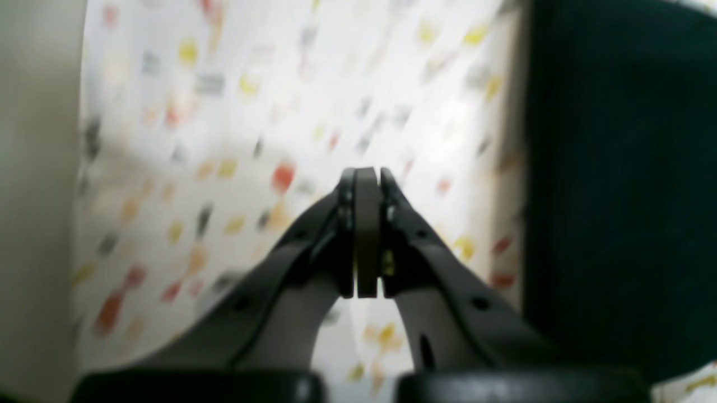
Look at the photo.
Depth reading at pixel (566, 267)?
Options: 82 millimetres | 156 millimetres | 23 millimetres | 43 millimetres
156 millimetres
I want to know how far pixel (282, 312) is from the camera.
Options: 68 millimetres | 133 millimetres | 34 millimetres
68 millimetres
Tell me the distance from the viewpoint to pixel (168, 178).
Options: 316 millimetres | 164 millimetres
164 millimetres
